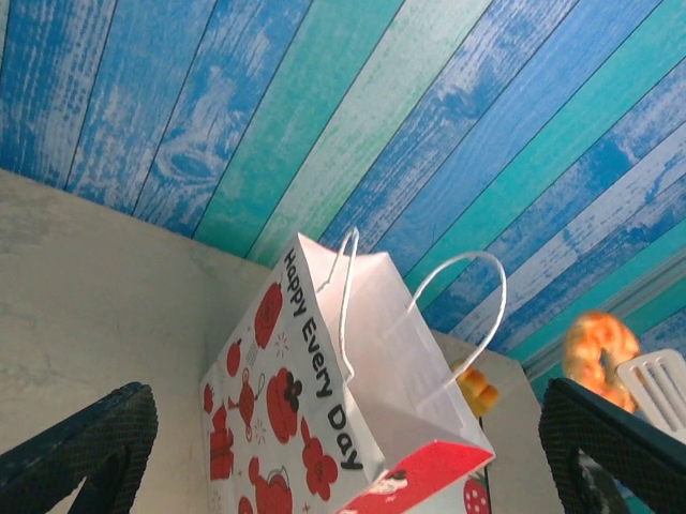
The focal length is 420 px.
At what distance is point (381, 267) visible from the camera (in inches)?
16.51

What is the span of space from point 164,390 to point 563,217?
0.696 metres

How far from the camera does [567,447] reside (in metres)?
0.084

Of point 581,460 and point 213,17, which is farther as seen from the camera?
point 213,17

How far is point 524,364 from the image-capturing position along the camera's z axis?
1.026m

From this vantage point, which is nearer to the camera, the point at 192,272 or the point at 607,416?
the point at 607,416

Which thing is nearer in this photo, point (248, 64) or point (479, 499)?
point (248, 64)

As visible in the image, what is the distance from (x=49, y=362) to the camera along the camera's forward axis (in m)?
0.429

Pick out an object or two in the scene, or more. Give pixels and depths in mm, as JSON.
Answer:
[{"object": "bag", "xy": [322, 407], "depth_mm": 290}]

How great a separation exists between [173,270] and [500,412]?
2.150 ft

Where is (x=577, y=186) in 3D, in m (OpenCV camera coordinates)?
(0.396, -0.121, 0.708)

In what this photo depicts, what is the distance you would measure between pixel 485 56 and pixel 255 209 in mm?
400

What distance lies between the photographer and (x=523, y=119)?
62.2cm

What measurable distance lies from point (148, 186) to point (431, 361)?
493mm

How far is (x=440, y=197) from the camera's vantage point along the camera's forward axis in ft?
2.286

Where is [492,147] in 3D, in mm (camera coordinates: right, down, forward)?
(229, -171, 647)

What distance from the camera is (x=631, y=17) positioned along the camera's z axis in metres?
0.544

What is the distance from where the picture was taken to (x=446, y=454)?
28.1 centimetres
